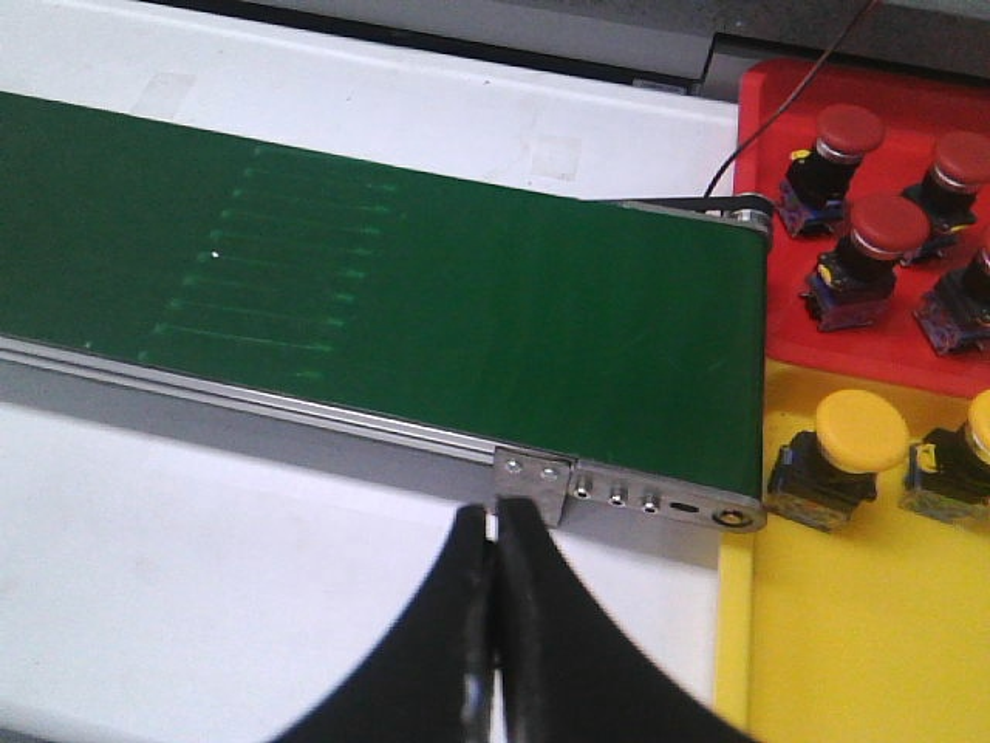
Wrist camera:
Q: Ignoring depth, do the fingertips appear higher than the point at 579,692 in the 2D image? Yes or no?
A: yes
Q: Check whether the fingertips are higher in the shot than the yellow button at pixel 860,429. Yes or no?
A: no
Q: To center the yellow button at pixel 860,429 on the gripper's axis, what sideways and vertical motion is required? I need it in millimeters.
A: 149 millimeters to the right; 70 millimeters down
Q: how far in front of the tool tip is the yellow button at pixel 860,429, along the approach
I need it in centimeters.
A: ~18.9 centimeters
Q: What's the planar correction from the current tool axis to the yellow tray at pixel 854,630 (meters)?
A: 0.160 meters to the right; 0.168 meters down
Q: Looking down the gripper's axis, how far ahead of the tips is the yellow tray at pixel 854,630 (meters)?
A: ~0.184 meters
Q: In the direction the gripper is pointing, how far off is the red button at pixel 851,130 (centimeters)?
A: ~34.1 centimeters
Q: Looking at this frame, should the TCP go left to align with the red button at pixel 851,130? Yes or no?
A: no
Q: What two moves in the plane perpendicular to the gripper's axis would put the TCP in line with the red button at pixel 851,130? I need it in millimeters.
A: 193 millimeters to the right; 37 millimeters up
